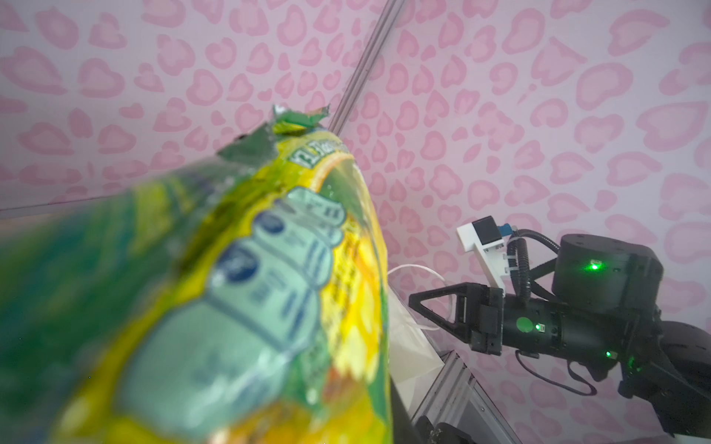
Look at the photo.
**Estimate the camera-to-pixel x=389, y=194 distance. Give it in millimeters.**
785 mm

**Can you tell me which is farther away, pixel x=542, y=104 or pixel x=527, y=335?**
pixel x=542, y=104

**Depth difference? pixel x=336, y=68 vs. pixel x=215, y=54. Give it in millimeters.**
195 mm

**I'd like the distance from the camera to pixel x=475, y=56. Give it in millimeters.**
557 mm

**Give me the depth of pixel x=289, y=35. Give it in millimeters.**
544 mm

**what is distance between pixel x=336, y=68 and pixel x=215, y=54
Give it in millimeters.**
313 mm

